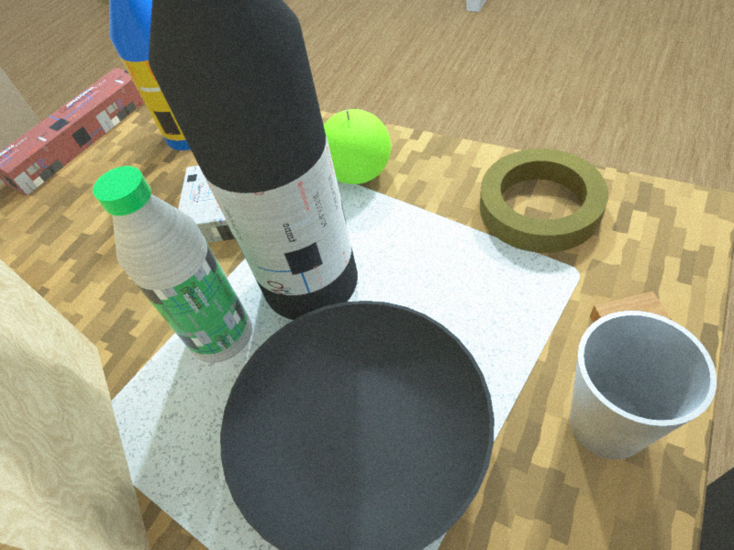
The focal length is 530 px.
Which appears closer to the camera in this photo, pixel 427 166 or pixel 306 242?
pixel 306 242

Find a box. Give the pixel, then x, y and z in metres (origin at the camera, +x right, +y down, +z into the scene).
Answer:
[68, 131], at (-0.352, -0.169, 0.624)

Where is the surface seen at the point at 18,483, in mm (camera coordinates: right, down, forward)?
(-170, 102, 258)

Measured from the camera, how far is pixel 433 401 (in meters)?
0.392

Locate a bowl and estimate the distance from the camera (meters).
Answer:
[357,431], 0.390 meters

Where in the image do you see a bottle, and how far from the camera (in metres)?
(173, 267), 0.348 metres

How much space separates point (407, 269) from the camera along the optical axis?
478 millimetres

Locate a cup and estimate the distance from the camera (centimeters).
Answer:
(637, 382), 36.2 centimeters

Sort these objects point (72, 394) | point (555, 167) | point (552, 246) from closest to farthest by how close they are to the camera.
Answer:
point (72, 394) → point (552, 246) → point (555, 167)

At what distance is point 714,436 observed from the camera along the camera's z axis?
1.042 meters

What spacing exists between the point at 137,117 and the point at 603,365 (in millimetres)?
615

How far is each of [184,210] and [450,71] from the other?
1.586 metres

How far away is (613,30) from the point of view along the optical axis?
1907mm

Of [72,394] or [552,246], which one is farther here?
[552,246]

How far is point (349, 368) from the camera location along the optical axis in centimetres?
42.0

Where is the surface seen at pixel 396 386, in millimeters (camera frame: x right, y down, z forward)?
(23, 86, 407)

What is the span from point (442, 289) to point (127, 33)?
15.44 inches

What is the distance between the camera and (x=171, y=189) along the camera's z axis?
1.923 ft

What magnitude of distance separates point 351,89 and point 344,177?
1.487 meters

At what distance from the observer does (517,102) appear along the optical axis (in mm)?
1734

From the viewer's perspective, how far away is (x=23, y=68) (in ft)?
7.523
